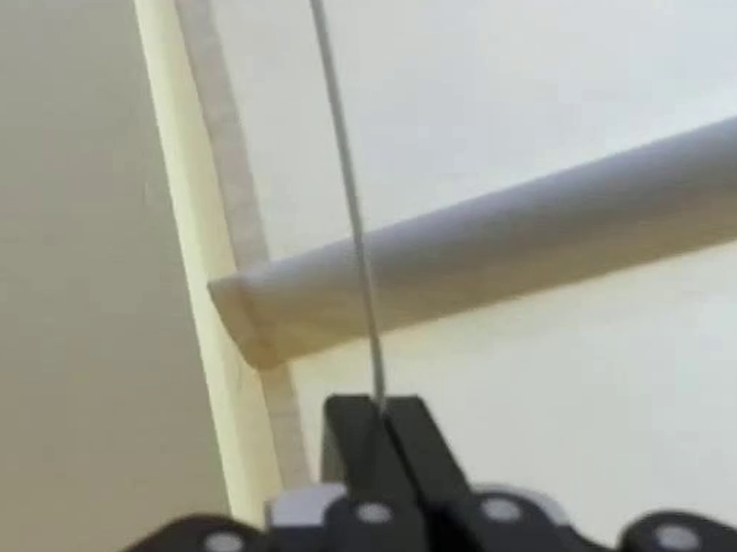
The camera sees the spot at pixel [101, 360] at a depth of twenty-seven centimetres.
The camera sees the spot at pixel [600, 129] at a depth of twenty-three centimetres.
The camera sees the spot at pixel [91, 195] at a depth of twenty-eight centimetres.
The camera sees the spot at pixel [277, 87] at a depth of twenty-six centimetres.
